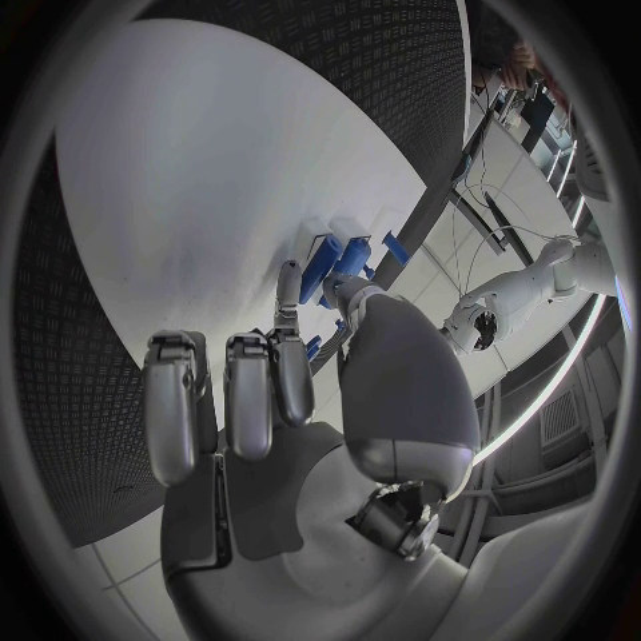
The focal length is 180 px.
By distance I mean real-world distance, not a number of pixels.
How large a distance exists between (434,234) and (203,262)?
5.376 feet

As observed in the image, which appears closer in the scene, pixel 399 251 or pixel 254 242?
pixel 254 242

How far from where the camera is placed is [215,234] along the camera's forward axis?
0.224ft

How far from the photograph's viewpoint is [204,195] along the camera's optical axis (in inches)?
2.12

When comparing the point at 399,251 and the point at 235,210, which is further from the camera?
the point at 399,251

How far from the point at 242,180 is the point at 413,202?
0.919ft

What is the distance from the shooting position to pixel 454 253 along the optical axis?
115.5 centimetres

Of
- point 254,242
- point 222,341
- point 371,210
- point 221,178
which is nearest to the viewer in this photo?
point 221,178

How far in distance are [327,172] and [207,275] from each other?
0.264 ft

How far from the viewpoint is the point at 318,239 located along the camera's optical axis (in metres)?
0.123

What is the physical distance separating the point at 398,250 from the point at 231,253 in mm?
213

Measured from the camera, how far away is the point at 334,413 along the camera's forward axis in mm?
1400

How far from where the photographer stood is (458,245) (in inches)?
43.96

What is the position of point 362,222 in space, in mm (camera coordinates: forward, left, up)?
(160, -46, 76)

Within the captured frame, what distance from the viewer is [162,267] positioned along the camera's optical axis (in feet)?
0.185

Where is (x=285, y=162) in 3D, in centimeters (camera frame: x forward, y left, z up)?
(6.9, 1.4, 5.8)

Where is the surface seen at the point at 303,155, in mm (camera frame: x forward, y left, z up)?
(73, 5, 64)

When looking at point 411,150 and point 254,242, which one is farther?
point 411,150

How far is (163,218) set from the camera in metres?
0.046

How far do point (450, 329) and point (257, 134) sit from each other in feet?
1.477

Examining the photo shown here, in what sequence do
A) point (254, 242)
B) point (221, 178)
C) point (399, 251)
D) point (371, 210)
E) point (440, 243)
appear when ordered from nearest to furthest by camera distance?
point (221, 178) → point (254, 242) → point (371, 210) → point (399, 251) → point (440, 243)

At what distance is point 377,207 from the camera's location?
0.162 m

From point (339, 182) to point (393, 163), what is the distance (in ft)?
0.235
